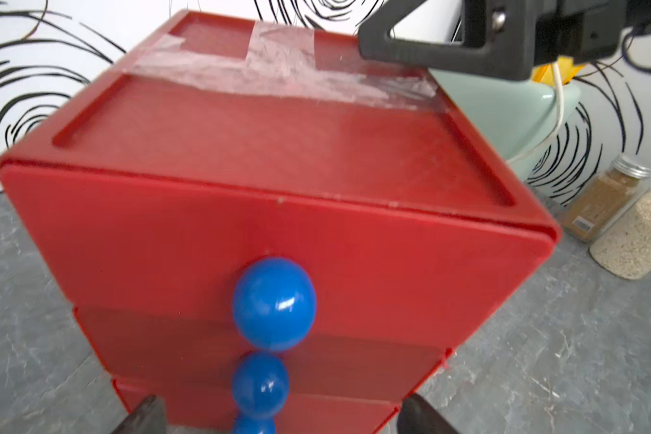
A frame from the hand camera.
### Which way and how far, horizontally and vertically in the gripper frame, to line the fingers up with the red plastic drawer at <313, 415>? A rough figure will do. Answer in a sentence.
The in-plane displacement from the gripper axis to the red plastic drawer at <313, 415> amounts to 23 mm to the right and 120 mm down.

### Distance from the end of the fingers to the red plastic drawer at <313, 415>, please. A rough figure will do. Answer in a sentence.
From the end effector fingertips to the red plastic drawer at <313, 415> it is 145 mm.

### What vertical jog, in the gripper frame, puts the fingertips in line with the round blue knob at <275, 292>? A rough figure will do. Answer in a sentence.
For the arm to point straight at the round blue knob at <275, 292>, its up/down shift in gripper coordinates is 22 mm up.

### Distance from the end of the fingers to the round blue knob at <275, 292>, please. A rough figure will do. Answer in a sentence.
From the end effector fingertips to the round blue knob at <275, 292> it is 32 mm.

